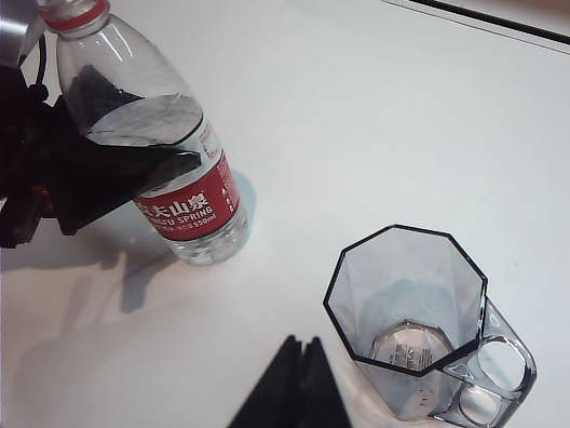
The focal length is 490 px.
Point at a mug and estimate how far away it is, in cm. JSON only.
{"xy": [416, 320], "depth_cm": 33.2}
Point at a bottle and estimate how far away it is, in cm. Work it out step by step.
Position in the image: (125, 97)
Opposite edges: (102, 144), (183, 81)
Apparent size = √((183 - 102)² + (144 - 81)²) = 103 px
True size ≈ 6.1 cm
Distance = focal length · true size / apparent size = 490 · 6.1 / 103 = 29.0 cm
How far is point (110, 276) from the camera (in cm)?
39.0
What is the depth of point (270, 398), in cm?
8.0
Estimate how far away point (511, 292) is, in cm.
34.4
